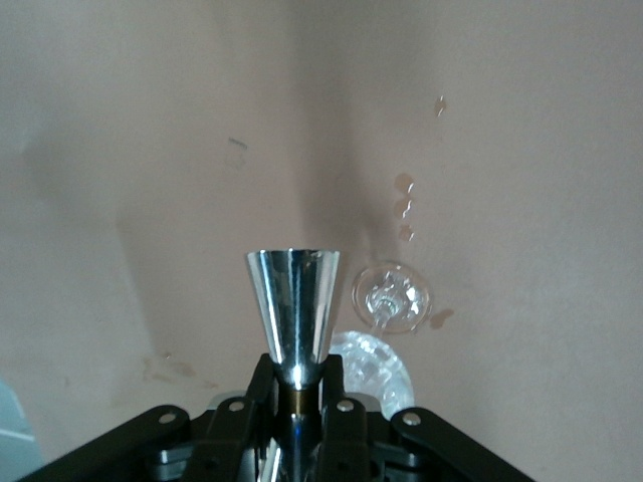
What is the distance between the camera and point <114, 164>, in inches? Digits only.
Answer:
16
Does point <478, 315> fall at a range of less than 6.3 inches from the camera? (Y/N)
Answer:
N.
Give an estimate of the distance between point <255, 285> and point <114, 164>. [inches] Digits only.
Answer:
13
